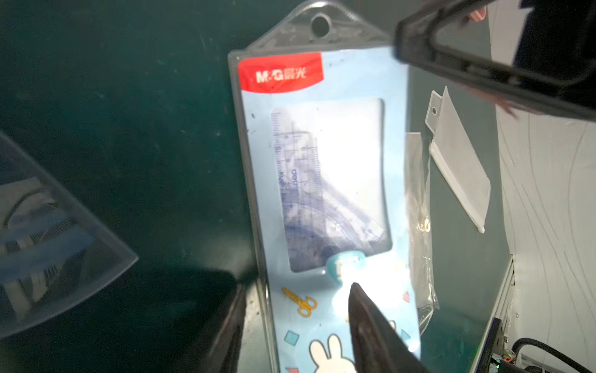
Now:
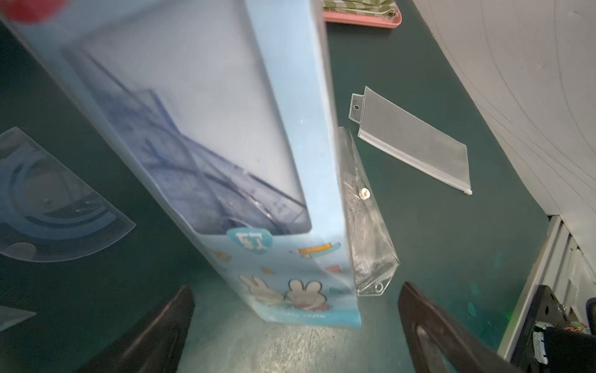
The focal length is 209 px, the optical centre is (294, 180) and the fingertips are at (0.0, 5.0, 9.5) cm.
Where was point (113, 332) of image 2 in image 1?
out of view
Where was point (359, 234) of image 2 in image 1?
[417, 263]
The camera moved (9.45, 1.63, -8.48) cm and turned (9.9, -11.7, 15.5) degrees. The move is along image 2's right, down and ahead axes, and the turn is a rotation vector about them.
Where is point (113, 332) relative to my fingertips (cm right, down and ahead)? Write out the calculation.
In image 1: out of view, so can't triangulate
Depth by eye ≈ 14.1 cm
Right of the camera ≈ -12.3 cm
Down from the camera ≈ 9.7 cm
From the fingertips = (right, down, depth) - fingertips = (-12.3, 9.7, 14.1) - (0.0, 5.0, 9.5) = (-12.3, 4.7, 4.6) cm
Would the fingertips close on that exact spot? no
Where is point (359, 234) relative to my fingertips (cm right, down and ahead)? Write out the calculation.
In image 1: (417, 263)
Lens distortion: small
Without the rotation = (417, 263) rotated by (-9.9, 11.7, -15.5) degrees = (528, 274)
Disparity in x = 528 - 359 = 169 px
Pixels from centre = 528 - 294 = 234 px
Depth = (focal length · move right - pixels from centre · move ahead) / disparity = (209 · 9.45 - 234 · (-8.48)) / 169 = (1975.05 - (-1984.32)) / 169 = 3959.37 / 169 = 23.4 cm
Right of the camera ≈ 7.3 cm
Down from the camera ≈ 5.7 cm
From the fingertips = (right, down, depth) - fingertips = (7.3, 5.7, 23.4) - (0.0, 5.0, 9.5) = (7.3, 0.7, 13.9) cm
Would the fingertips close on that exact spot? no
